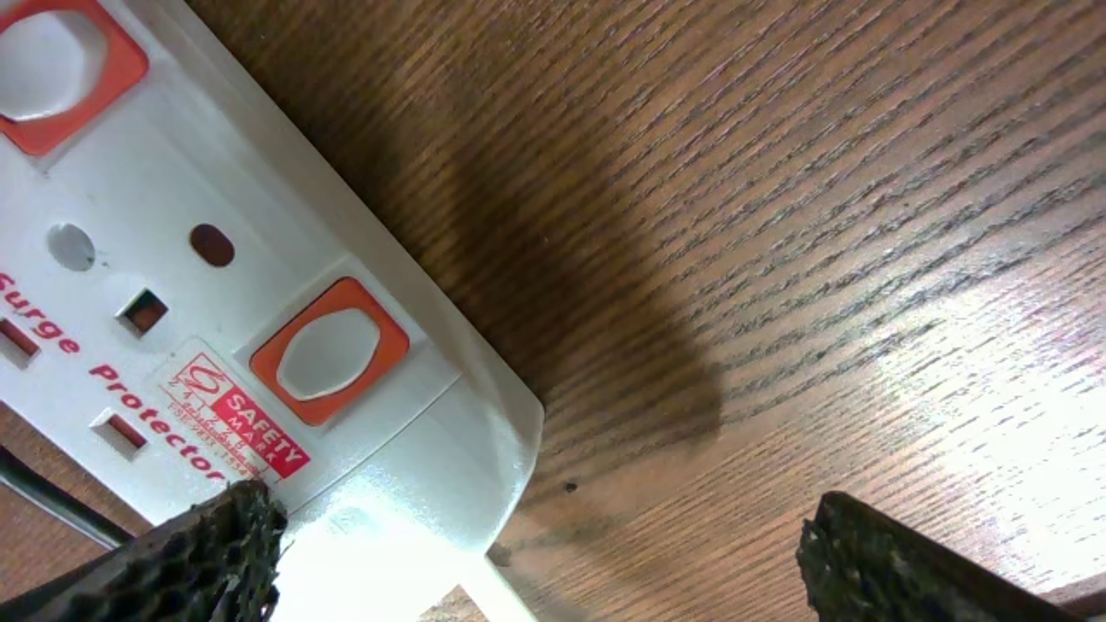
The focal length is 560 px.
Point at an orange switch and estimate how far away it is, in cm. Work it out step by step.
Location: (329, 353)
Edge pixels: (281, 397), (382, 308)
Apparent span = sqrt((382 - 281)^2 + (397 - 308)^2) = 135 px
Real span: about 2.3 cm
Distance from the camera = focal length * real span / apparent span = 560 * 2.3 / 135 = 9.5 cm
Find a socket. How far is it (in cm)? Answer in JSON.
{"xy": [102, 260], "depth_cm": 8.6}
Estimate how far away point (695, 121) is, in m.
0.10
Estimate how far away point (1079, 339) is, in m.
0.11
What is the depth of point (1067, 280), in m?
0.10
